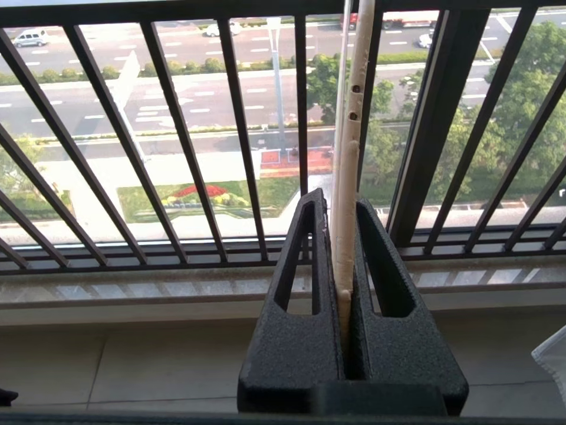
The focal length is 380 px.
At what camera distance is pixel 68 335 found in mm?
1475

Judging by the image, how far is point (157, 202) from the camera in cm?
103.8

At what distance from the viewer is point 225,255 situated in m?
1.226

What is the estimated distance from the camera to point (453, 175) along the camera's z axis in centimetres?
98.0

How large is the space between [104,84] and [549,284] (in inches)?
53.89

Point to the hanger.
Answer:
[347,148]

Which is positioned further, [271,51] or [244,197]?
[244,197]

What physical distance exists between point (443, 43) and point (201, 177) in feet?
1.989

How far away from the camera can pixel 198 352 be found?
1415 mm

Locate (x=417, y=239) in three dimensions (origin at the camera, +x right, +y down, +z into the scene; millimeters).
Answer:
(444, 89, 1248)

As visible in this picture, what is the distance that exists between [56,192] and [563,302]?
5.510ft

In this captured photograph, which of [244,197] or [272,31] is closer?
[272,31]

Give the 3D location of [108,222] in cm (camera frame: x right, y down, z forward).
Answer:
(-51.3, 2.8, 116.0)

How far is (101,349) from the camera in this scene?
56.78 inches

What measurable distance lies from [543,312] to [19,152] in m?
1.733

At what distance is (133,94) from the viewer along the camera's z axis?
800 millimetres

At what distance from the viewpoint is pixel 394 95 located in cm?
81.2
